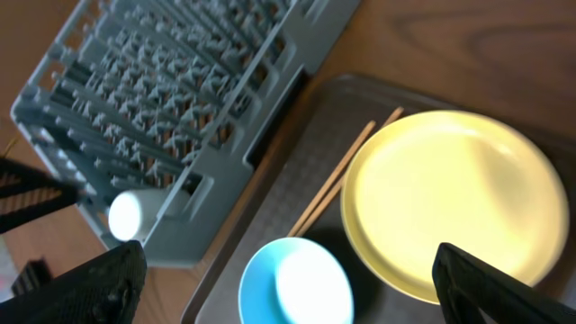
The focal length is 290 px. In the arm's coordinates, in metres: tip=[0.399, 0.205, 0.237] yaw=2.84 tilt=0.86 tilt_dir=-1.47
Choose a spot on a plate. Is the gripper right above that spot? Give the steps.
Plate: at (453, 181)
Where the gripper would land: (381, 267)
Error right in the picture ≈ 0.077 m
Error up in the picture ≈ 0.082 m
Picture right, in the arm's axes = (cos(yaw), sin(yaw)) = (cos(2.84), sin(2.84)) = (-0.955, 0.297)
Picture up, in the arm's axes = (-sin(yaw), cos(yaw)) = (-0.297, -0.955)
Move = error right × picture right + error up × picture up = 0.077 × (-0.955, 0.297) + 0.082 × (-0.297, -0.955) = (-0.098, -0.055) m
Goal = tip + move = (0.399, 0.205) + (-0.098, -0.055) = (0.301, 0.150) m
Length of the move = √((-0.098)² + (-0.055)²) = 0.112 m
Lined up (within 0.02 m)? 0.112 ≥ 0.02, so no
